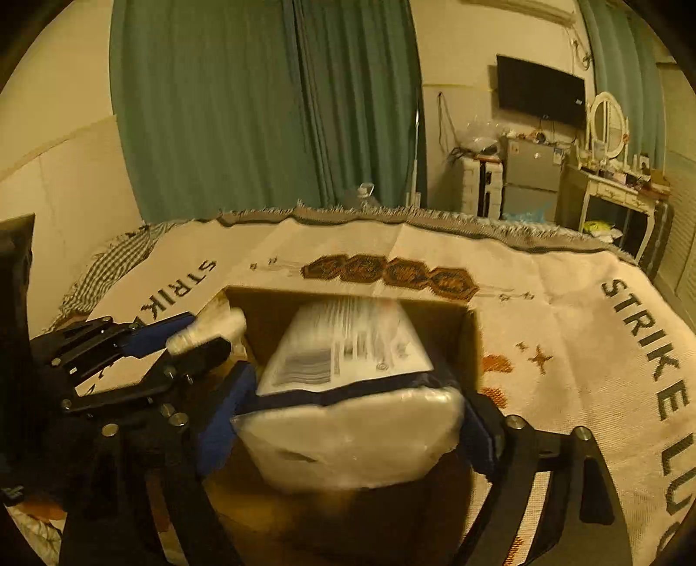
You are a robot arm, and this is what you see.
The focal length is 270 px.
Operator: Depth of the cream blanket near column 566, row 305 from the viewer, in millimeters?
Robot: 271 mm.
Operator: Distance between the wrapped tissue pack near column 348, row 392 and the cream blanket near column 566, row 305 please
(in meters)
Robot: 0.35 m.
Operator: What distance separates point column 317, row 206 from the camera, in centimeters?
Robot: 222 cm.
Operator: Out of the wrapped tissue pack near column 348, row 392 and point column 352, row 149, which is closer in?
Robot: The wrapped tissue pack near column 348, row 392.
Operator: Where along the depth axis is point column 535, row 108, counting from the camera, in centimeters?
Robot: 118 cm.
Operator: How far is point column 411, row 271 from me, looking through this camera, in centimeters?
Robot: 38 cm.
